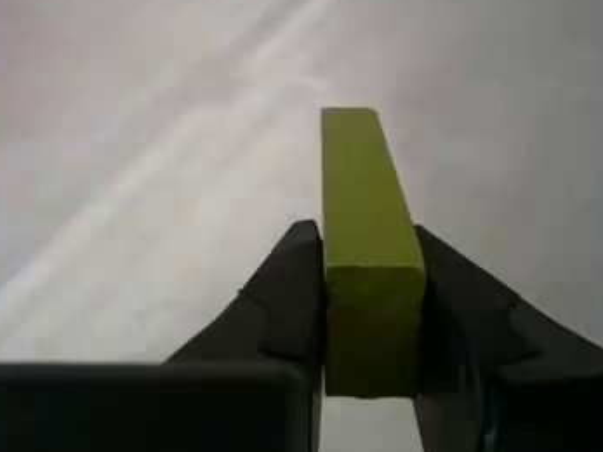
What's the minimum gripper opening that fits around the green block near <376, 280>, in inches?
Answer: The green block near <376, 280>: about 0.6 inches.
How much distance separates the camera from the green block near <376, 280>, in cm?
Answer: Estimated at 8.2 centimetres.
